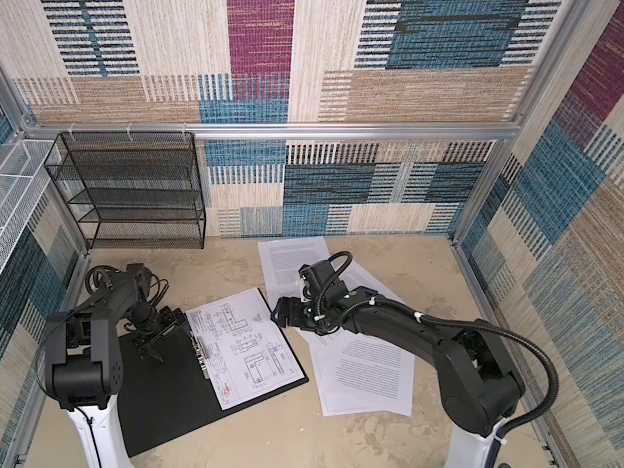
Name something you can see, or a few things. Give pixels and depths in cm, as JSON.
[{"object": "black wire shelf rack", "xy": [124, 190], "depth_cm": 113.1}]
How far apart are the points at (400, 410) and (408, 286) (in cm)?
38.2
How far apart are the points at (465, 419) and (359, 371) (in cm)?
43.1
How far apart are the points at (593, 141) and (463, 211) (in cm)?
44.4
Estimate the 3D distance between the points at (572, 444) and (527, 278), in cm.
37.6
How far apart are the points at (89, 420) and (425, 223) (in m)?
1.101
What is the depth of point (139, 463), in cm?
82.7
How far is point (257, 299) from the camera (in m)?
1.080
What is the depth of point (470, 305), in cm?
107.6
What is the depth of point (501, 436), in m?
0.540
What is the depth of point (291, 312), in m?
0.841
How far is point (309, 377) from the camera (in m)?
0.942
